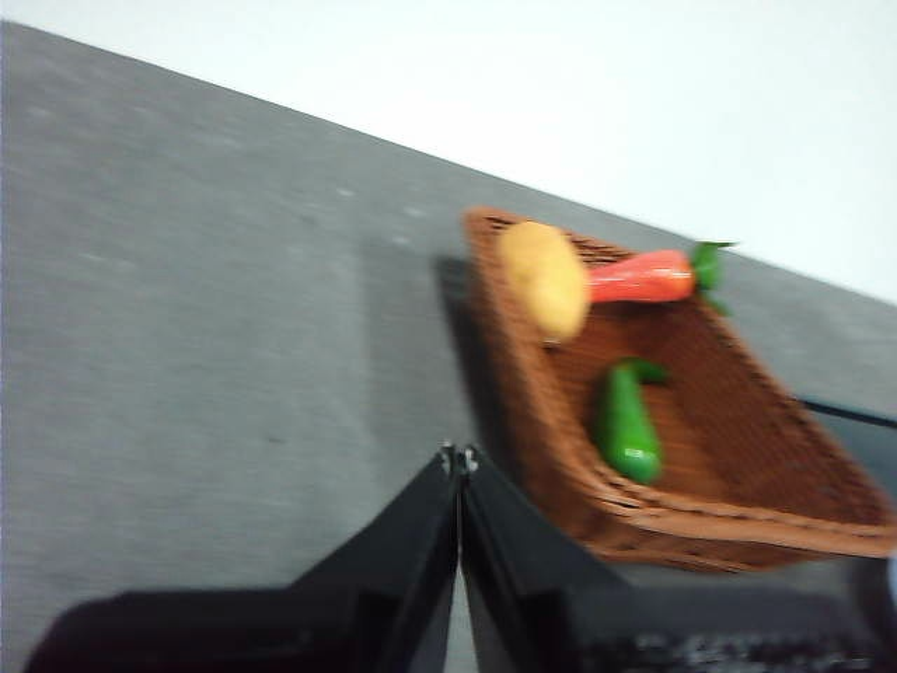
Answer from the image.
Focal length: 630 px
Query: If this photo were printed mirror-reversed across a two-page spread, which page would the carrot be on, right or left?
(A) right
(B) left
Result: (B)
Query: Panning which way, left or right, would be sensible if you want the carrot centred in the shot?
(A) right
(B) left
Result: (A)
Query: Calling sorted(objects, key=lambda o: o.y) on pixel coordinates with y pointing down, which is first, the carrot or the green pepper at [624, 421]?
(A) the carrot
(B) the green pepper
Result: (A)
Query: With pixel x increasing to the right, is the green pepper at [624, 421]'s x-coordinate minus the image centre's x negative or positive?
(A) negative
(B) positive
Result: (B)
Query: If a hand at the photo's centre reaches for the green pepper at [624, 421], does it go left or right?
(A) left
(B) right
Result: (B)
